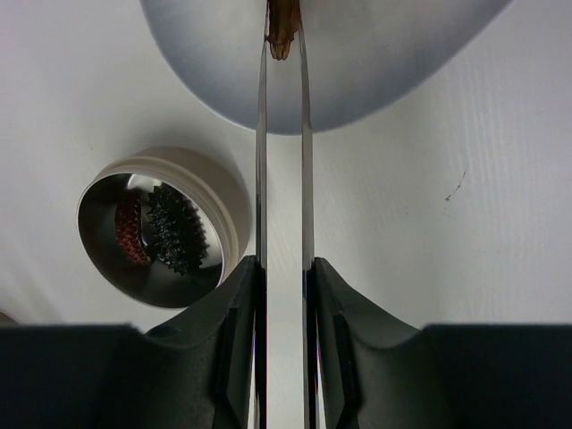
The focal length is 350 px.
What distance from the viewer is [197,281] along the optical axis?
278 mm

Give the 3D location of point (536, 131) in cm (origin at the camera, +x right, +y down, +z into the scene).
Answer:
(14.8, -5.2, 20.8)

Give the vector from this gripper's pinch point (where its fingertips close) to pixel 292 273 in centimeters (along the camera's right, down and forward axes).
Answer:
(0.4, 2.6, 13.9)

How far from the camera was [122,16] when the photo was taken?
22.4 centimetres

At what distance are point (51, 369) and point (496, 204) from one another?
0.257 meters

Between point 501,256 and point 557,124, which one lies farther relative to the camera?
point 501,256

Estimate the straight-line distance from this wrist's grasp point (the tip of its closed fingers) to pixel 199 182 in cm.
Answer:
10.1

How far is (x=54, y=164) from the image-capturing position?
28.8 centimetres

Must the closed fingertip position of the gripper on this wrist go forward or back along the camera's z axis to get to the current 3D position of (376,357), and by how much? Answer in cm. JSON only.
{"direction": "back", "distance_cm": 10.3}

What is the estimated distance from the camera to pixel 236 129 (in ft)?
0.798

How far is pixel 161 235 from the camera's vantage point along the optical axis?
10.32 inches

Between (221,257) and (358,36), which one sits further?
(221,257)

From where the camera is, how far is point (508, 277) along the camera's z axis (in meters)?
0.253

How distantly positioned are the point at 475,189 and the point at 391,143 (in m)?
0.065

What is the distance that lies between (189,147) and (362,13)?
144 millimetres

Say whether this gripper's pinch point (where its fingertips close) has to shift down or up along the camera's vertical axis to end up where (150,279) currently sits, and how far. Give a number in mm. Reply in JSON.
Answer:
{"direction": "down", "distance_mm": 29}

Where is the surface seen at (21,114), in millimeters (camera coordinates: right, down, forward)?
(-211, -81, 272)

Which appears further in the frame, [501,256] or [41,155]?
[41,155]

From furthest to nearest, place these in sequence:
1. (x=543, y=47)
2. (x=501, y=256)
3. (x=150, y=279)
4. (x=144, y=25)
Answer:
(x=150, y=279) > (x=501, y=256) > (x=144, y=25) > (x=543, y=47)

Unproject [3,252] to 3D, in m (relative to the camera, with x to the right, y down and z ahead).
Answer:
(-0.288, 0.034, 0.348)

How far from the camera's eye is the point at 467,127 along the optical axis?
21.4 cm

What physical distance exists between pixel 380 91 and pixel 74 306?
14.22 inches

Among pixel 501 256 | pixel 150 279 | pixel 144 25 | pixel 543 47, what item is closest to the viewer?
pixel 543 47

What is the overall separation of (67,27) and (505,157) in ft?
0.986

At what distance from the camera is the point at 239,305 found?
91 mm

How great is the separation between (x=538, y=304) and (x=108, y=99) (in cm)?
35.1

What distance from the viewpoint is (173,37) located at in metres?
0.198
